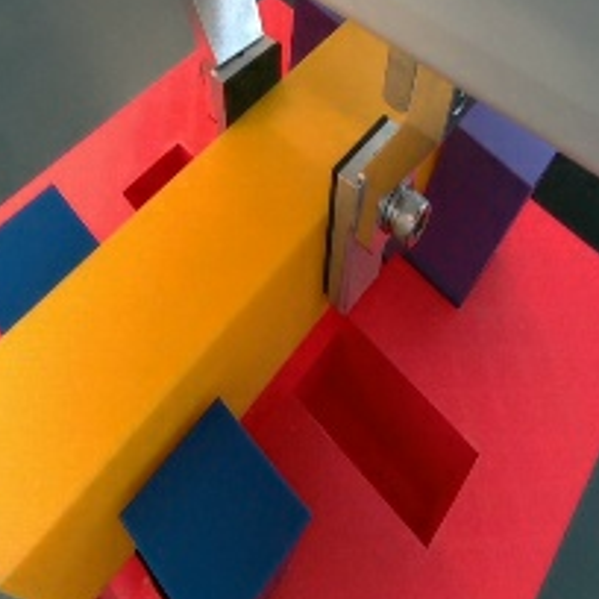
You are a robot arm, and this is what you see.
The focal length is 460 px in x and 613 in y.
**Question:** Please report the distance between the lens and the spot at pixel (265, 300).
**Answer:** around 110mm

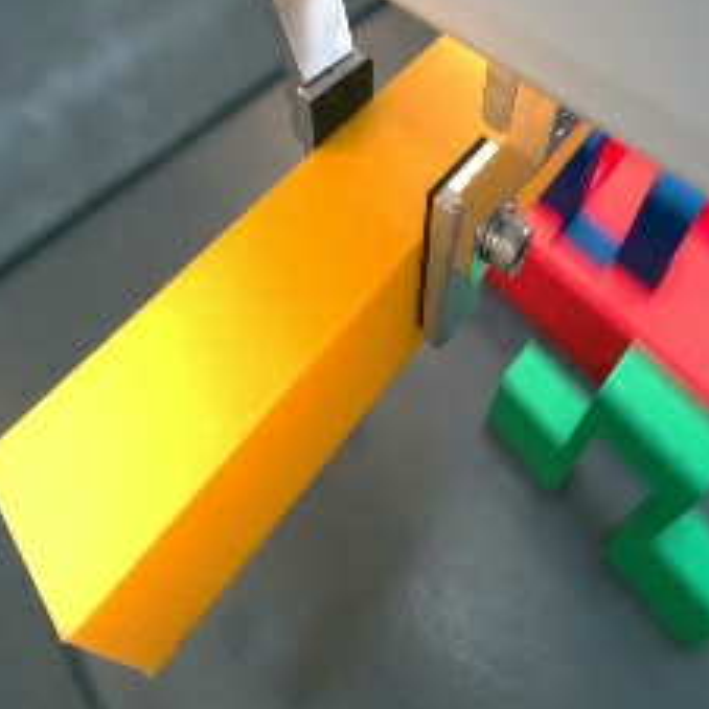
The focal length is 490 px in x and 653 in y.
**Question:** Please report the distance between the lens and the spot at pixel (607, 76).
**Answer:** around 61mm

